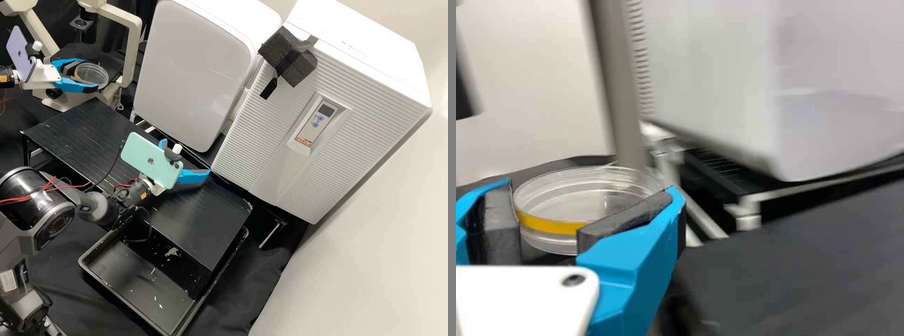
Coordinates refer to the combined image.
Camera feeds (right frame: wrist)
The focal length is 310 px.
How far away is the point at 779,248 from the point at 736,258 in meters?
0.03

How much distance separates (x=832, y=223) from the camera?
0.801 feet

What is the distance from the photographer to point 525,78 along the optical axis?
87.3 centimetres

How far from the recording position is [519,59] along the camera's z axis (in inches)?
33.65

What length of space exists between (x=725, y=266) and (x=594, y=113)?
847mm

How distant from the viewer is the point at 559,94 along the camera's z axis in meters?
0.92

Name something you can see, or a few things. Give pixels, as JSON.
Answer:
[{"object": "petri dish", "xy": [590, 185]}]

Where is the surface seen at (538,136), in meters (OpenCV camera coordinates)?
(-0.411, -0.087, 0.934)

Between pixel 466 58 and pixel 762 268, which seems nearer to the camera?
pixel 762 268

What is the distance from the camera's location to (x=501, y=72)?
0.85m

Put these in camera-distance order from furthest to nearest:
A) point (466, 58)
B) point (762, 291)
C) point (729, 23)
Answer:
point (466, 58)
point (729, 23)
point (762, 291)

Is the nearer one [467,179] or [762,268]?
[762,268]

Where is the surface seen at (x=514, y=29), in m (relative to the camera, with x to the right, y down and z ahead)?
(-0.428, -0.356, 0.831)

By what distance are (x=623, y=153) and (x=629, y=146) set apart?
0.02 meters

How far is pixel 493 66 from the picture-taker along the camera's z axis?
0.84 meters

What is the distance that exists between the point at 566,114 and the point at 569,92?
0.07m

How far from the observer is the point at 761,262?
0.687 feet

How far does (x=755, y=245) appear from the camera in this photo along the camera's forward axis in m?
0.23
